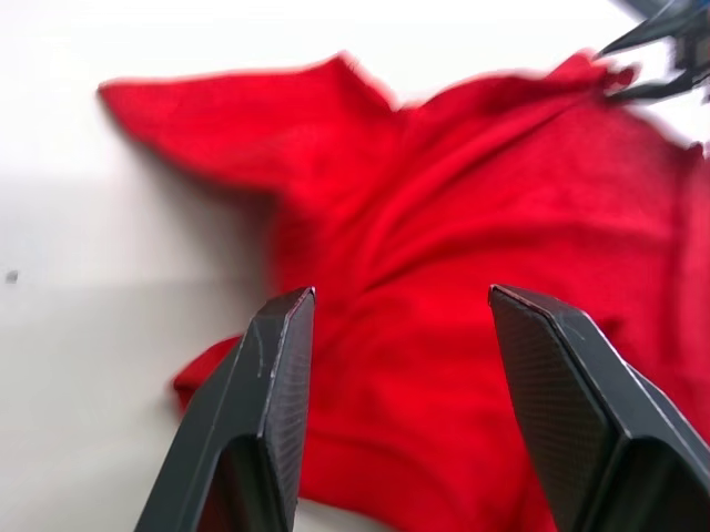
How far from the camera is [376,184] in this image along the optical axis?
0.17 m

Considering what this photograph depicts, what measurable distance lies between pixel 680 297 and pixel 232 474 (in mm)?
242

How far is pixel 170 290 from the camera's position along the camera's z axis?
0.433 feet

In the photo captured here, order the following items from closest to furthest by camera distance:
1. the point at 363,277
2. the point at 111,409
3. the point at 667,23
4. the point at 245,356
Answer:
1. the point at 245,356
2. the point at 111,409
3. the point at 363,277
4. the point at 667,23

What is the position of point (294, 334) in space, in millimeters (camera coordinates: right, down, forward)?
(-10, 12, 76)

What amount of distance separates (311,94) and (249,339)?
15.9cm

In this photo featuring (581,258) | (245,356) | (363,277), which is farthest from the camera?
(581,258)

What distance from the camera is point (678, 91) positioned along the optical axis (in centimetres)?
31.5

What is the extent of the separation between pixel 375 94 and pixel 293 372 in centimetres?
17.9

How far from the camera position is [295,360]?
2.96 inches

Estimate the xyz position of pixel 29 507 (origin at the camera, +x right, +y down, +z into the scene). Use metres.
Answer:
(-0.070, 0.053, 0.093)

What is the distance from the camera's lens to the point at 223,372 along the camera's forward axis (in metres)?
0.07

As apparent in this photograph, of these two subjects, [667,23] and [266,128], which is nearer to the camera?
[266,128]

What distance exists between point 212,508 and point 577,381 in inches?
2.04

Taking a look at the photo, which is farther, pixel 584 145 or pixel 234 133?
pixel 584 145

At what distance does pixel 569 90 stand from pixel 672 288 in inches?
5.49

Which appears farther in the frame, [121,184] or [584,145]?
[584,145]

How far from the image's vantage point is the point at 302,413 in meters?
0.08

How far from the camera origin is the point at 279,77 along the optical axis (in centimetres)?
19.7

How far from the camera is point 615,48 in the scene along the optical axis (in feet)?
1.08

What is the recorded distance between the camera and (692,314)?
0.714ft

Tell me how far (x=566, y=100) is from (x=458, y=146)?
0.362 ft

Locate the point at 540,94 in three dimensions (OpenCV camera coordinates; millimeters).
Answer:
(111, -101, 259)
